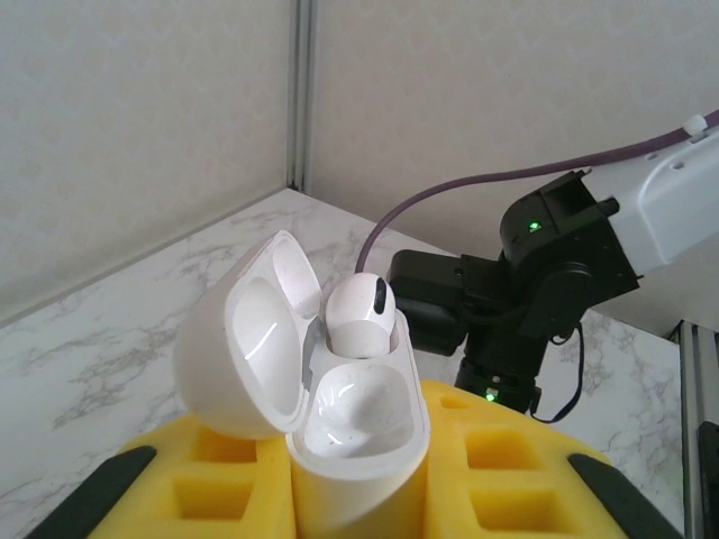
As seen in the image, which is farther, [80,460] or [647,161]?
[80,460]

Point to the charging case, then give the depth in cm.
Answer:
(337, 421), 7.0 cm

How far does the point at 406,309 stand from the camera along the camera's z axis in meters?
0.306

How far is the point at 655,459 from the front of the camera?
0.457 metres

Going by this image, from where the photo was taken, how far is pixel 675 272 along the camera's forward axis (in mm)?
647

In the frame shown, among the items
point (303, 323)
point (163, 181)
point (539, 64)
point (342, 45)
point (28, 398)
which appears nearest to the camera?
point (303, 323)

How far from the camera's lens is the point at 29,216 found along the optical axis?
0.511 m

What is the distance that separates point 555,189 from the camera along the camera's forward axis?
289mm

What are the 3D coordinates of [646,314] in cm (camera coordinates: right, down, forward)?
(46.4, 7.3, 69.7)

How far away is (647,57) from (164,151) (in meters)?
0.662

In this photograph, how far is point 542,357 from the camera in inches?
12.37

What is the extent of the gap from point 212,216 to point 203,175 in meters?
0.079

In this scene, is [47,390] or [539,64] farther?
[539,64]

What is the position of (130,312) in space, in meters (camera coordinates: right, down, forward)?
(-0.281, 0.054, 0.547)

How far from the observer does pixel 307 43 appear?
2.560ft

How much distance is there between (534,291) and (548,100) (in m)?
0.484

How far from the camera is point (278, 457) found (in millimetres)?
61

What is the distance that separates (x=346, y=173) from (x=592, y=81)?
45.3 cm
